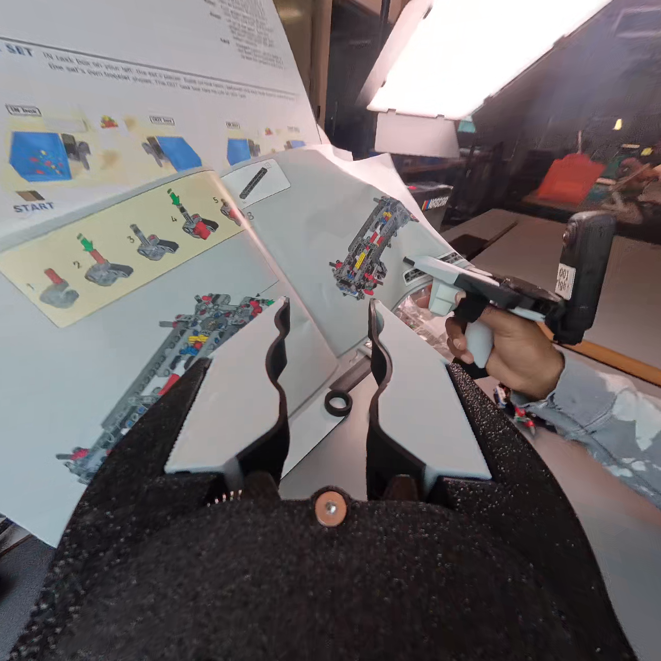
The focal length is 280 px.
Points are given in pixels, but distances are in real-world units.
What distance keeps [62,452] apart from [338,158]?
33.9 centimetres

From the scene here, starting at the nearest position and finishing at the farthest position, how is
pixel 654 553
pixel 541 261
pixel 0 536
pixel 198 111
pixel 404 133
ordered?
pixel 198 111 → pixel 0 536 → pixel 654 553 → pixel 404 133 → pixel 541 261

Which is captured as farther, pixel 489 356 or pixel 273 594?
pixel 489 356

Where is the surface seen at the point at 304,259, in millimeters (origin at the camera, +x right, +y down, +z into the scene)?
(-25, -67, 260)

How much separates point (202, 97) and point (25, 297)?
19.2cm

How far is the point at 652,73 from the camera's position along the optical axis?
3191mm

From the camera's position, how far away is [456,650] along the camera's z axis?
1.47 inches

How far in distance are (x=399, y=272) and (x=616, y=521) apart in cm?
39.7

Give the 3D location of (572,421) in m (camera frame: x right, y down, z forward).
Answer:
(0.268, 0.101, 0.308)

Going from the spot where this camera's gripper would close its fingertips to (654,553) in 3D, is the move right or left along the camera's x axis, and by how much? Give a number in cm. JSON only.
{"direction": "right", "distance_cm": 36.2}

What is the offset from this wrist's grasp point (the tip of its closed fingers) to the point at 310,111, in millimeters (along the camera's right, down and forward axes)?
(-22, -225, 150)

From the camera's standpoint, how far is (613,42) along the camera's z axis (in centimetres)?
330.6

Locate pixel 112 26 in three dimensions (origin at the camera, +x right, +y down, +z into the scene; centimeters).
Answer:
(-14.1, -19.7, 18.0)

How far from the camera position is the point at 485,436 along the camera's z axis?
7.0 cm

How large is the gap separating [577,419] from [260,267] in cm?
36.4

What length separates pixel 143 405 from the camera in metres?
0.171

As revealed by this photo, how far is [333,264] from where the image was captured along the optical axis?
0.906ft

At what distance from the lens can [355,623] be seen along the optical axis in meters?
0.039

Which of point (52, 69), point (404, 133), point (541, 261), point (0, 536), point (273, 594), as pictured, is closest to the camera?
point (273, 594)

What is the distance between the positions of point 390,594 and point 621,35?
5.861m

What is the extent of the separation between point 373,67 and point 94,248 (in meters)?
0.437

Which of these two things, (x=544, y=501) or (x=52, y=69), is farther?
(x=52, y=69)

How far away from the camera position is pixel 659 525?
1.098 ft

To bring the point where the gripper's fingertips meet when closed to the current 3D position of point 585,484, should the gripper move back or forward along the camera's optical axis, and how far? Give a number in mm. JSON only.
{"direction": "forward", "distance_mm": 214}

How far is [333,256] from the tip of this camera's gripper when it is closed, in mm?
138

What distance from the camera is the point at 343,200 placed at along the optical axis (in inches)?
11.55

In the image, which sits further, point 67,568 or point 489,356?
point 489,356
